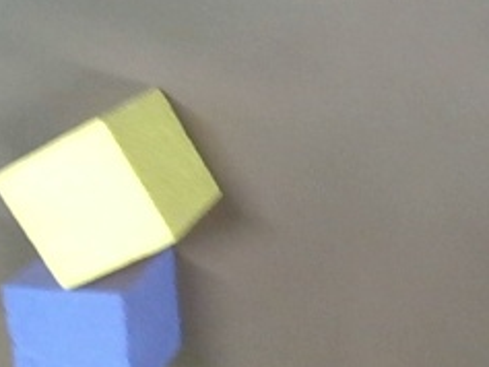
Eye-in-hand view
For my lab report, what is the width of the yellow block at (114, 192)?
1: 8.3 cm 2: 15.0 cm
1: 8.3 cm

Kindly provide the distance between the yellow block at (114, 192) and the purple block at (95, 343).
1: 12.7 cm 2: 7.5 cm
2: 7.5 cm

